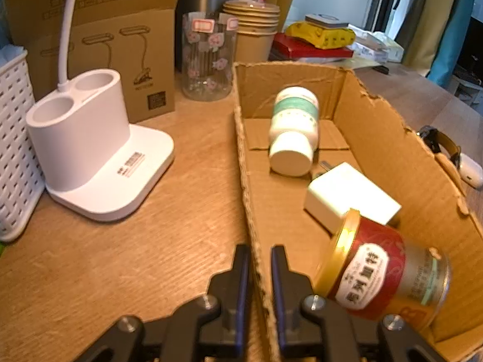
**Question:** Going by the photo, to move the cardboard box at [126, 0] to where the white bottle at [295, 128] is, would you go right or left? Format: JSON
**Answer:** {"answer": "right"}

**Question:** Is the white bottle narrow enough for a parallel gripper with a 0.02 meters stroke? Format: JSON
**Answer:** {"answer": false}

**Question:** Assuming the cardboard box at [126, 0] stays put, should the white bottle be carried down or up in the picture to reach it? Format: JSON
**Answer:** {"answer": "up"}

